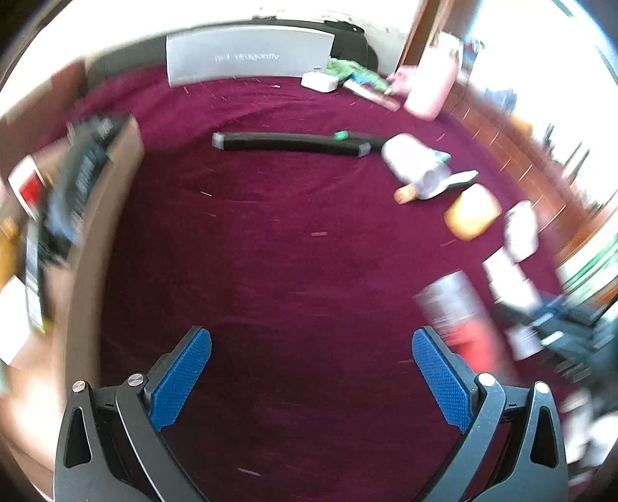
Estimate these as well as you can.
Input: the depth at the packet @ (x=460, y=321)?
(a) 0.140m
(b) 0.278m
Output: (a) 0.140m
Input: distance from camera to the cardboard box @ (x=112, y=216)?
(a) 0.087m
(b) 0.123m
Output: (b) 0.123m
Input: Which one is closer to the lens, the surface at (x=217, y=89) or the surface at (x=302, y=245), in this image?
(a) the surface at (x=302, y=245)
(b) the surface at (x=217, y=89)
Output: (a) the surface at (x=302, y=245)
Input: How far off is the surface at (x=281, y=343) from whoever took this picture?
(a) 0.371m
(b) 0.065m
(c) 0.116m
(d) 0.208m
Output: (c) 0.116m
